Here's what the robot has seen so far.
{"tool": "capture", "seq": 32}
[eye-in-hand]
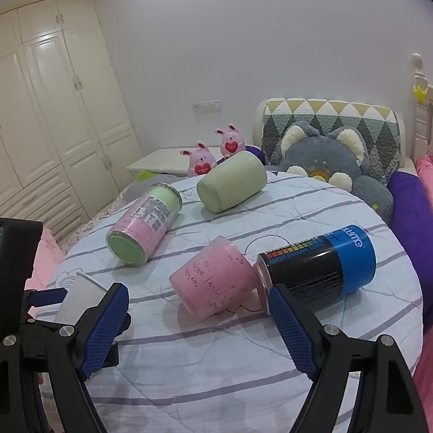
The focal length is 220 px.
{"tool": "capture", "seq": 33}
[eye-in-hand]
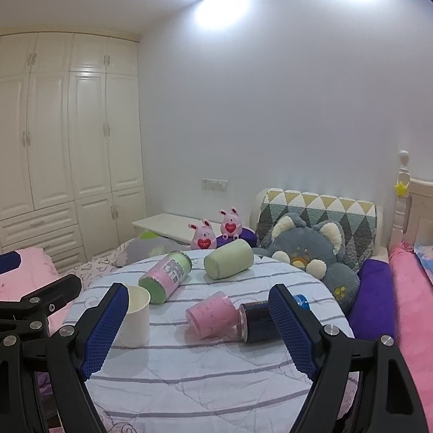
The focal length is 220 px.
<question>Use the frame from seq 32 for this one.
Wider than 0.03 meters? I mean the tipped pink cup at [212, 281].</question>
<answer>yes</answer>
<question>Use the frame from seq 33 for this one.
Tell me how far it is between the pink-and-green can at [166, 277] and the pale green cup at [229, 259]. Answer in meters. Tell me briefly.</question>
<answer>roughly 0.156 meters</answer>
